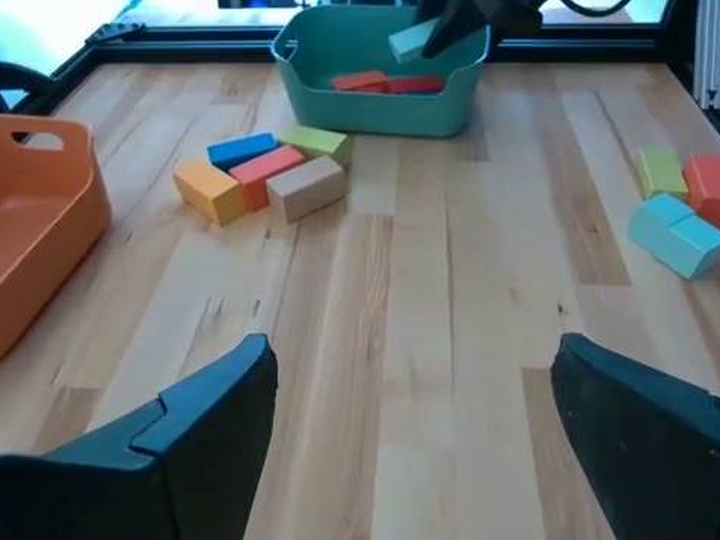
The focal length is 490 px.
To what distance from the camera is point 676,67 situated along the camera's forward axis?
0.586 m

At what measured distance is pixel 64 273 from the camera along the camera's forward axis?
0.373 metres

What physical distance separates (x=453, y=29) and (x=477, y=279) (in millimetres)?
267

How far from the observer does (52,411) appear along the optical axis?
0.305 m

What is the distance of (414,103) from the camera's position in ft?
1.516

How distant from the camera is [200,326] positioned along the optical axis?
0.347 meters

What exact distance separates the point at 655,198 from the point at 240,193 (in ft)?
1.100

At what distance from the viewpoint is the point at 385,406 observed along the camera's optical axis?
0.298 m

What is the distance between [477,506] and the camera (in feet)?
0.839

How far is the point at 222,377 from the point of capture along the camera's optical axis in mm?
82

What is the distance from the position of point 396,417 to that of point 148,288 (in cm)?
21.3

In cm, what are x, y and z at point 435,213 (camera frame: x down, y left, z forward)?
(-4.9, -6.5, 42.1)

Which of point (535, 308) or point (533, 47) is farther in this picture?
point (533, 47)

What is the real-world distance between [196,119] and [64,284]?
0.250 m

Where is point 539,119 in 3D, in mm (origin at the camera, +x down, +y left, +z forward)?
(-161, -193, 520)

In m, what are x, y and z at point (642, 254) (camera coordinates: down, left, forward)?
(-0.012, -0.222, 0.378)

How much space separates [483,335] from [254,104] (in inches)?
15.40

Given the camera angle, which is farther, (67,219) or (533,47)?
(533,47)

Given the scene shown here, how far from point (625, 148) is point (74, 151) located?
50.2 cm

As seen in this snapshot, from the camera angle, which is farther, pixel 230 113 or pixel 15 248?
pixel 230 113

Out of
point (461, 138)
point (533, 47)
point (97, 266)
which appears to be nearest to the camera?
point (97, 266)

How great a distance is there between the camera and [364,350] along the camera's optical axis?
327 millimetres

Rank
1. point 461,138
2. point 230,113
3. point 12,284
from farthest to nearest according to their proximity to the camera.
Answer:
point 230,113 → point 461,138 → point 12,284
